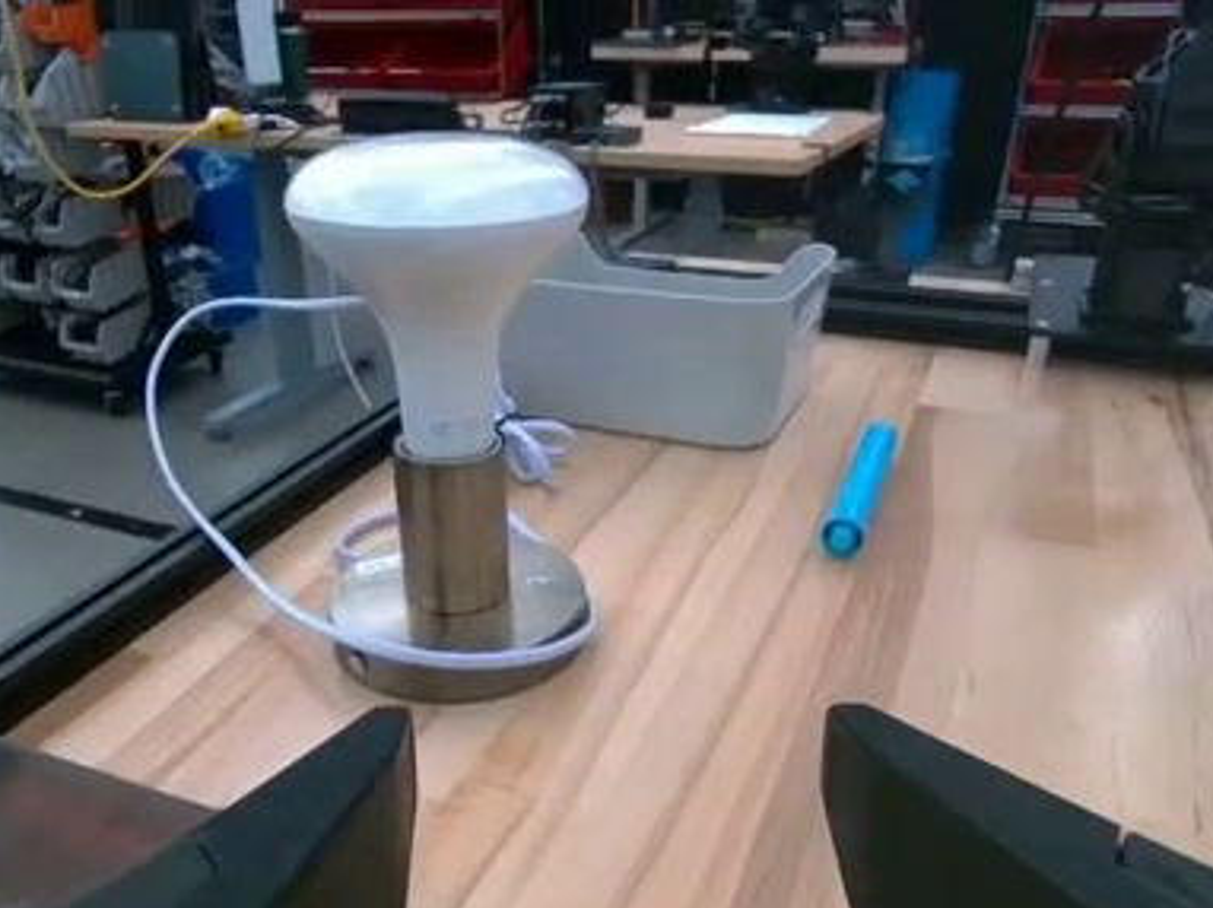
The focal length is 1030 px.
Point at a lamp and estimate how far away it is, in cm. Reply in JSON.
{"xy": [433, 217], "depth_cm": 29.0}
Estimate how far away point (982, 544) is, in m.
0.458
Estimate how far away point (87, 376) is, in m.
3.077
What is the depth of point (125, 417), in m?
3.047
